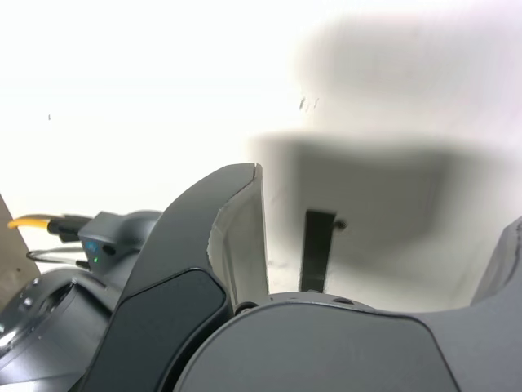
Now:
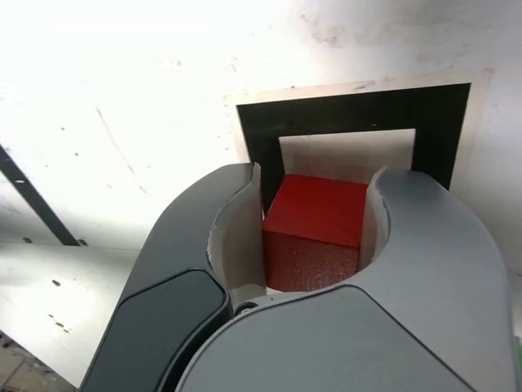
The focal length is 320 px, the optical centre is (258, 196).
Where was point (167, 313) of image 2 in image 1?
on the gripper
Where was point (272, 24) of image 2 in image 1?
out of view
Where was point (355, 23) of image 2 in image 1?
out of view
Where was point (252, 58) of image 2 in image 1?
out of view
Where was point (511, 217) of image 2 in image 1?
out of view
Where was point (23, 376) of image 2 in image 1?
out of view
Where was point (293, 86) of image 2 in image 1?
out of view
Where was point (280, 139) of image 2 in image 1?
out of view
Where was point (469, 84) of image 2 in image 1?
out of view
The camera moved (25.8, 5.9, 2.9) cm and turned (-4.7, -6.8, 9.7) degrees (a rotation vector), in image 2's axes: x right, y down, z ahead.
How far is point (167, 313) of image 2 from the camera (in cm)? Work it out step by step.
In image 1: it moves with the camera, so can't triangulate
Depth by eye ≈ 6.6 cm
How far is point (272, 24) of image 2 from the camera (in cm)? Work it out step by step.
In image 1: out of view, so can't triangulate
Depth by eye ≈ 12.5 cm
